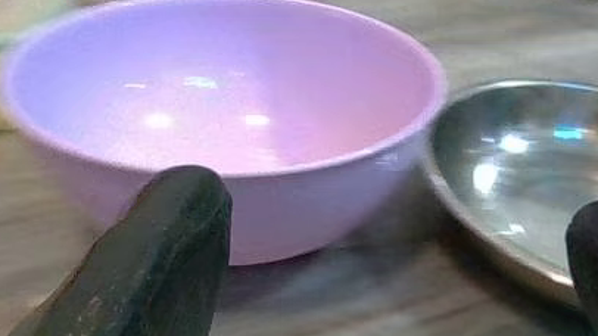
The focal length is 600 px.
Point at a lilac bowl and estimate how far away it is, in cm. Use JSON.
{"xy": [218, 105], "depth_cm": 24.5}
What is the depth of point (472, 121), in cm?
25.7
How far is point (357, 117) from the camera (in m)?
0.239
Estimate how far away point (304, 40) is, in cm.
25.2
